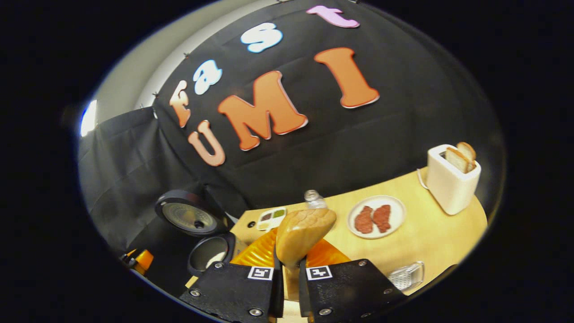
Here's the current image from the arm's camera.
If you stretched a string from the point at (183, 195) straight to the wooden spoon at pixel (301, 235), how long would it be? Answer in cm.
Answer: 41.7
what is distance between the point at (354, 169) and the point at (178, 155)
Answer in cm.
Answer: 131.3
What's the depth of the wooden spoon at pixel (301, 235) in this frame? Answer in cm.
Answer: 7.9
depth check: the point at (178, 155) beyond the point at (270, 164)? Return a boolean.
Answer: true
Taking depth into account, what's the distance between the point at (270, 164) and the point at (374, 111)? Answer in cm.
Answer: 53.1
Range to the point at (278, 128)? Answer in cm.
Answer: 58.7
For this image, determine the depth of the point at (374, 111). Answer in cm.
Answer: 43.1
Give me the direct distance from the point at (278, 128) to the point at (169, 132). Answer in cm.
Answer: 103.1
